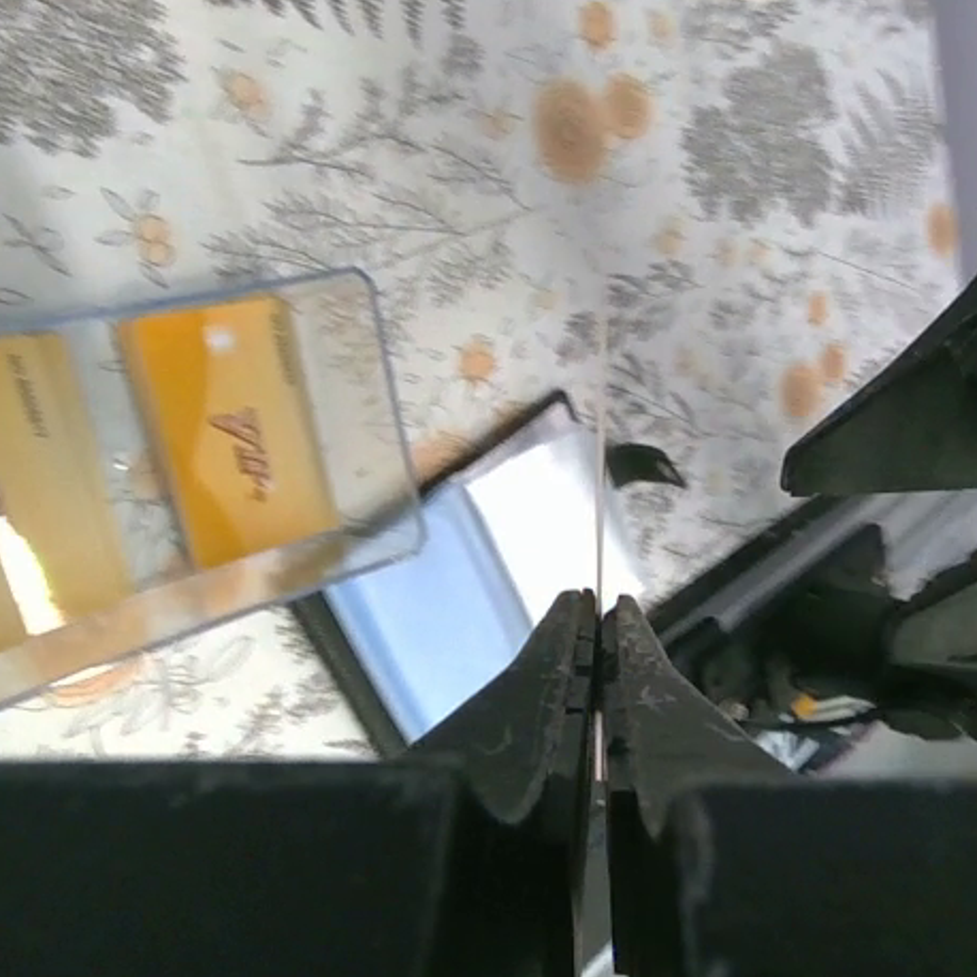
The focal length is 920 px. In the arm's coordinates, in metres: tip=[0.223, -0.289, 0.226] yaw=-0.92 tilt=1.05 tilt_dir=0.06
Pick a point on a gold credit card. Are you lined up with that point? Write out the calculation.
Gold credit card: at (210, 355)
Going straight down, the gripper lands at: (145, 518)
Offset right in the picture ~ 0.021 m
Offset up in the picture ~ 0.054 m
Picture right, in the arm's axes = (cos(yaw), sin(yaw)) = (cos(-0.92), sin(-0.92)) = (0.606, -0.796)
Picture up, in the arm's axes = (-sin(yaw), cos(yaw)) = (0.796, 0.606)
Move = offset right * picture right + offset up * picture up = 0.021 * (0.606, -0.796) + 0.054 * (0.796, 0.606) = (0.056, 0.016) m
New position = tip + move = (0.223, -0.289) + (0.056, 0.016) = (0.279, -0.273) m
Length of the move = sqrt(0.056**2 + 0.016**2) = 0.058 m
Lined up (within 0.02 m)? 0.058 >= 0.02, so no
